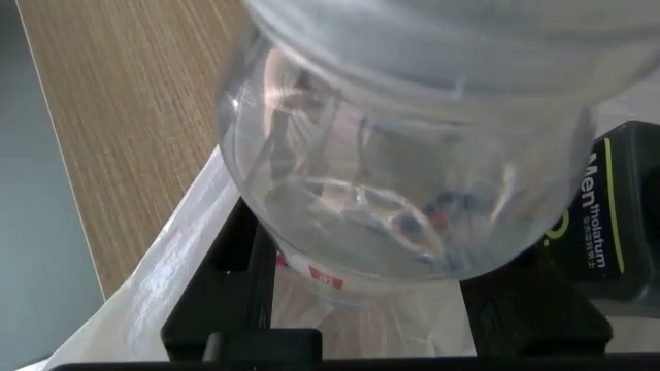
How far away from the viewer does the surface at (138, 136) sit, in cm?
19.4cm
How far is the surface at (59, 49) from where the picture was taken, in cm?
21.4cm
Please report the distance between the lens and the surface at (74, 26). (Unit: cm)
22.2cm
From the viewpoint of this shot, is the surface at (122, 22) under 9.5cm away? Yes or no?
No
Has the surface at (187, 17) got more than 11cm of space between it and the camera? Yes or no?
Yes
